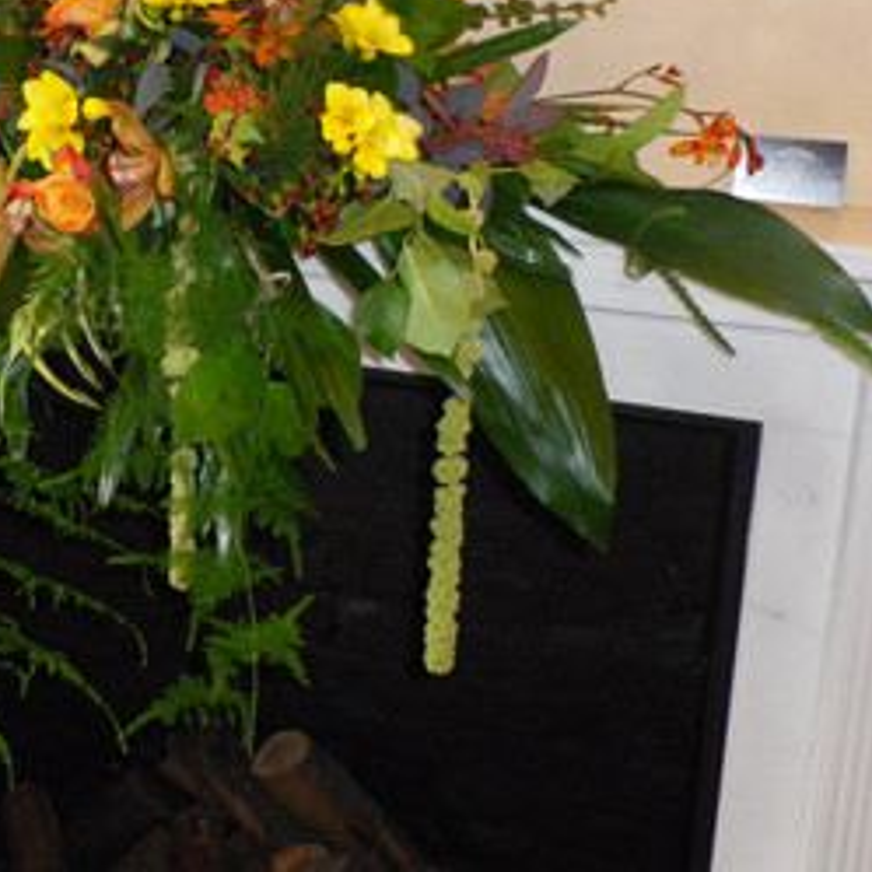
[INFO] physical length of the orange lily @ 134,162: 0.08 meters
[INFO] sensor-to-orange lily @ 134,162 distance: 1.49 meters
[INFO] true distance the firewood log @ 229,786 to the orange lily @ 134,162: 0.82 meters
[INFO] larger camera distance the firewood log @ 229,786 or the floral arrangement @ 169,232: the firewood log
